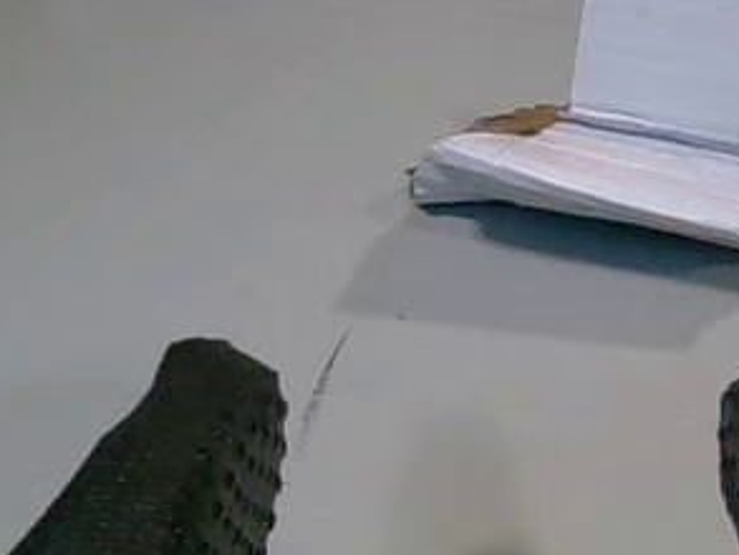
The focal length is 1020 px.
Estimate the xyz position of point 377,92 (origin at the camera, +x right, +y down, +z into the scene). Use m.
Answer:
(0.003, -0.059, 0.330)

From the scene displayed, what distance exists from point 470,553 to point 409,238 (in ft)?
0.338

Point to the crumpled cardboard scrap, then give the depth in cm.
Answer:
[634,155], 23.4 cm

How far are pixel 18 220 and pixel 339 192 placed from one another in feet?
0.312

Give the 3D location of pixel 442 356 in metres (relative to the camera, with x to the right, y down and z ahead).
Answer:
(0.015, 0.017, 0.213)

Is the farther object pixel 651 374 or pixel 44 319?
pixel 44 319

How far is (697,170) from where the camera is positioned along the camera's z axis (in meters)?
0.229

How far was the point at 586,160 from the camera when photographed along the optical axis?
232 millimetres

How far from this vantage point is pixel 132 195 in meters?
0.298

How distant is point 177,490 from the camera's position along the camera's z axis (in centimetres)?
7.4

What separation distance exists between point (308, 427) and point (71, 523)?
0.132 meters

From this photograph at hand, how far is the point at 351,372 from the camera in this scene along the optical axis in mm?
214

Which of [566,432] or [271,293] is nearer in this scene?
[566,432]

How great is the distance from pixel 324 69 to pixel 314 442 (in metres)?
0.188

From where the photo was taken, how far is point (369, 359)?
0.217 metres

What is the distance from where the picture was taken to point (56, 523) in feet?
0.231

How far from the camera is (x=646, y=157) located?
0.233 m
